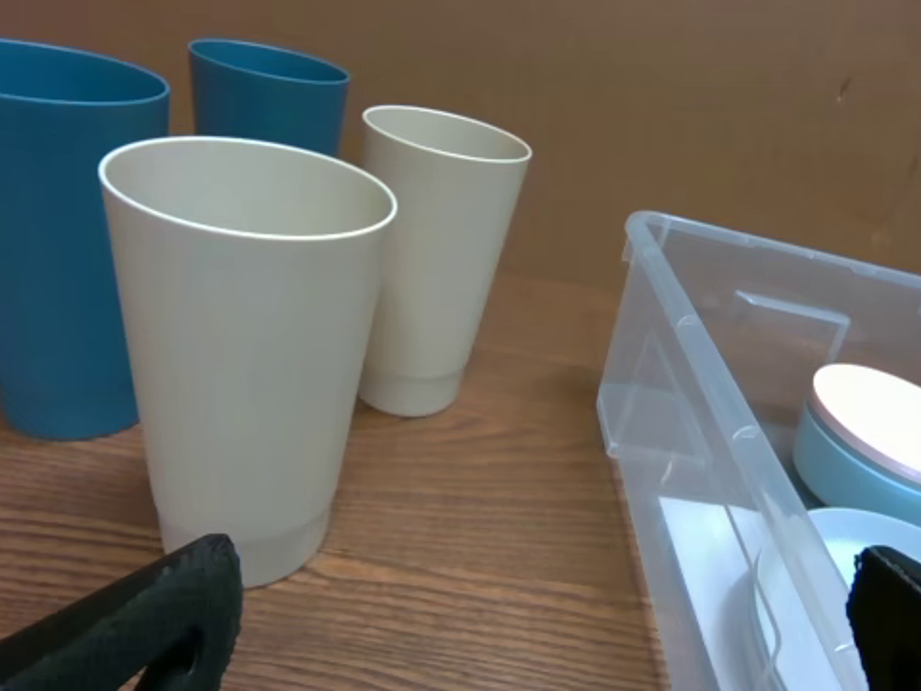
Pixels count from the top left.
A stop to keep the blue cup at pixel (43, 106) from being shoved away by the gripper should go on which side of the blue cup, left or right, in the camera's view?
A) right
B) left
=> B
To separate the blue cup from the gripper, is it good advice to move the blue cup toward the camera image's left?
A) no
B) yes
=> B
